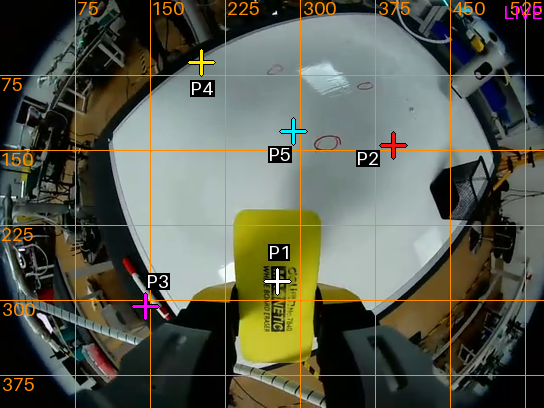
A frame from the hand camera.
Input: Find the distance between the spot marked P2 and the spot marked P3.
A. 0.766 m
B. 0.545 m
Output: B. 0.545 m
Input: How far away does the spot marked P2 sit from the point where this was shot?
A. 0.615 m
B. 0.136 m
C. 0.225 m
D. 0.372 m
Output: C. 0.225 m
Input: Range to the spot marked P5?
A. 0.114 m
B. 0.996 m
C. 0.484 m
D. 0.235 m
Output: D. 0.235 m
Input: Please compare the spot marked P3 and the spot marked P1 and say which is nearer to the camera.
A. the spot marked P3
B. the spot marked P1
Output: B. the spot marked P1
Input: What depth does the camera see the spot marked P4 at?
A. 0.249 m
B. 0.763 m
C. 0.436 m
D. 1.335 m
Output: A. 0.249 m
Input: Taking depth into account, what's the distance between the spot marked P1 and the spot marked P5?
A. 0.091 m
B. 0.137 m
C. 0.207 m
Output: C. 0.207 m
